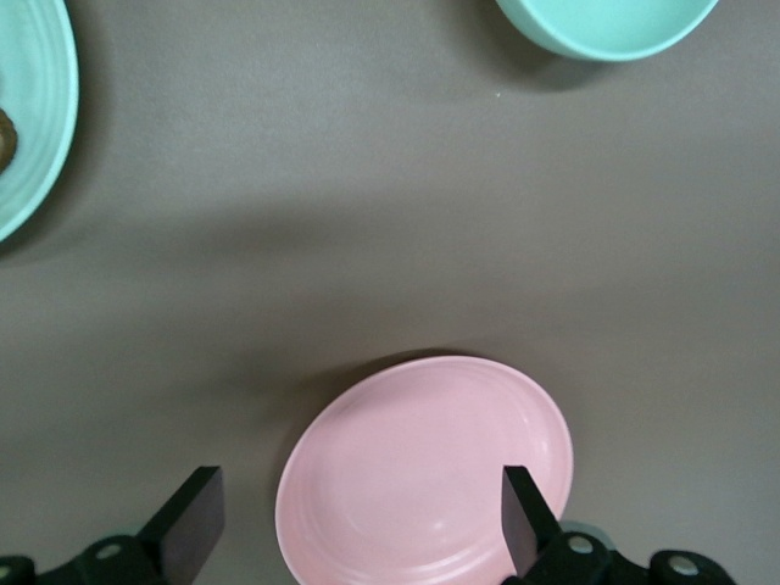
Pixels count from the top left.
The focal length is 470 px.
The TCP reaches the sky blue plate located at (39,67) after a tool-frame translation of 143 millimeters left, 158 millimeters up and 53 millimeters forward.
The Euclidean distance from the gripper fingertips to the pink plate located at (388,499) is 171 millimeters.
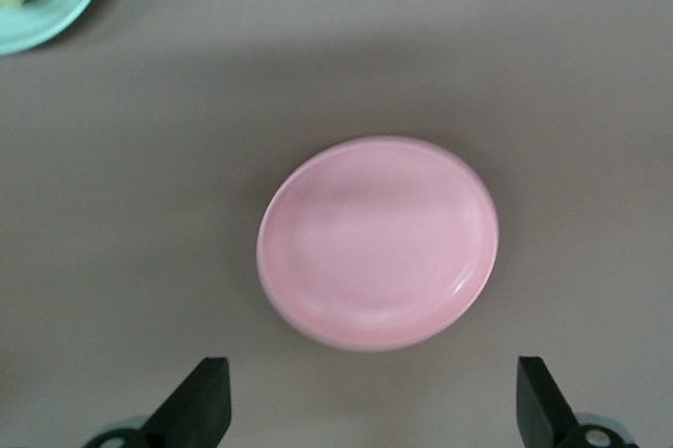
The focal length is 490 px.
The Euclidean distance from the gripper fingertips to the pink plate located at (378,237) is 258 millimeters.
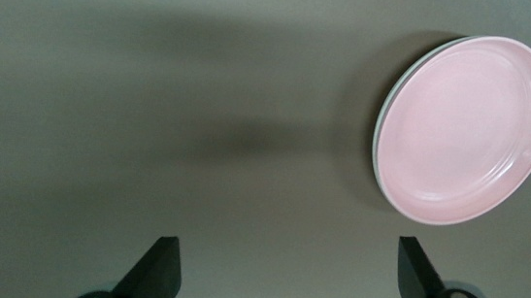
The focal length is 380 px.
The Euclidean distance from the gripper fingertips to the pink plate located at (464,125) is 277 millimeters.
